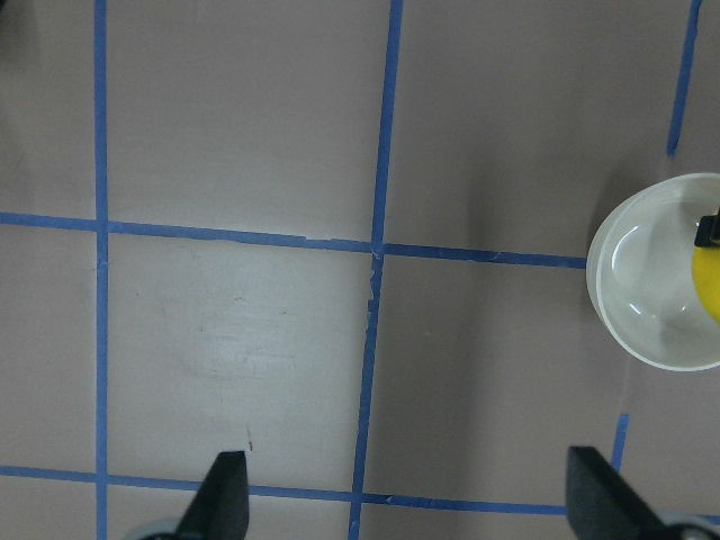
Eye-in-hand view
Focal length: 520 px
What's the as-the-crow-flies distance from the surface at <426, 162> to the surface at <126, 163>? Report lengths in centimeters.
25.3 cm.
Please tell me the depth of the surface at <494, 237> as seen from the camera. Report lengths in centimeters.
45.2 cm.
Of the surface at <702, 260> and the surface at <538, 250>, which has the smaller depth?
The surface at <702, 260>.
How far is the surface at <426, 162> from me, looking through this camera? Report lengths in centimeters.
44.1 cm.
